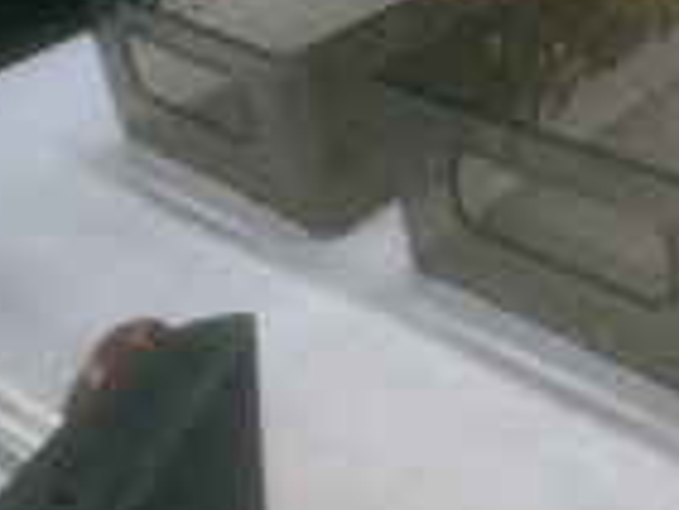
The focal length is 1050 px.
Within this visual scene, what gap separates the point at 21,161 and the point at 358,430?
0.260 metres

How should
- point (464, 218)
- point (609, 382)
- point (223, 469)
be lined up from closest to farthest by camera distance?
point (223, 469)
point (609, 382)
point (464, 218)

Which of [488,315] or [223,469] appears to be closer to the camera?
[223,469]

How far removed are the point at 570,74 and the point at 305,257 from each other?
12.6cm

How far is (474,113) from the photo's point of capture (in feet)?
1.005

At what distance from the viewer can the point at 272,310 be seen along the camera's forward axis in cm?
37.6

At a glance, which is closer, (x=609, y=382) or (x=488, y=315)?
(x=609, y=382)

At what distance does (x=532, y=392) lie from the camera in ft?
1.036

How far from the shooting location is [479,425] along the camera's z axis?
309 millimetres

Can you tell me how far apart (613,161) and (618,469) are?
0.086 metres

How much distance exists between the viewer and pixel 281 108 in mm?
381

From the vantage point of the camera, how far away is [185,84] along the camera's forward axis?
42.9cm

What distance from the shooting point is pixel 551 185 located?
0.297 metres

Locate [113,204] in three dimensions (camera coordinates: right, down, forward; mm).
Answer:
(-93, -21, 459)

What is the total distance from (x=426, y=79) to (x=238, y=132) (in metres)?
0.089

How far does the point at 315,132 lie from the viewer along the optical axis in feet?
1.251

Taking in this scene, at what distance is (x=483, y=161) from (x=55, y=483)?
256 millimetres

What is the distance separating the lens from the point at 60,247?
1.434 feet

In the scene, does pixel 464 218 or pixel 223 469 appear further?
pixel 464 218

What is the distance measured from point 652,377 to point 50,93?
1.222 ft

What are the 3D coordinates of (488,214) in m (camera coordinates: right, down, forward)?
(0.050, -0.013, 0.339)

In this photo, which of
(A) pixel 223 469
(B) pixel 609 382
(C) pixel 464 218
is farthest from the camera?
(C) pixel 464 218

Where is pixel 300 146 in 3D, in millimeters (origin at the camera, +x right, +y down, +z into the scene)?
(-12, -39, 385)
